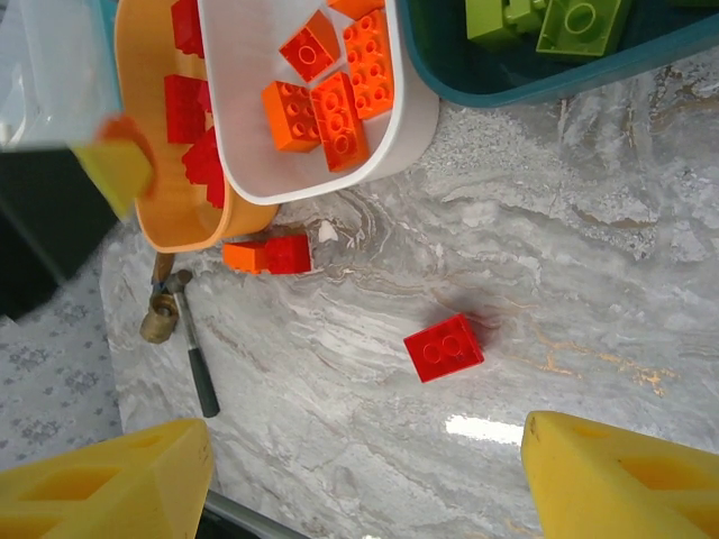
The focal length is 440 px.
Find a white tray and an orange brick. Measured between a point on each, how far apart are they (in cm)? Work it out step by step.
White tray: pixel (245, 33), depth ≈ 33.7 cm
Orange brick: pixel (288, 106), depth ≈ 32.2 cm
Difference in the image plane ≈ 7.3 cm
Depth difference = 33.7 - 32.2 = 1.5 cm
Straight-line distance = √(difference in the image plane² + depth difference²) = √(7.3² + 1.5²) = 7.5 cm
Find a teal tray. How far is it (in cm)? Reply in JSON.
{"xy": [467, 75], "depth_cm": 23.7}
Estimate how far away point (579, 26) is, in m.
0.207
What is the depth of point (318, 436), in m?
0.398
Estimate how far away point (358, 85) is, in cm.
29.7
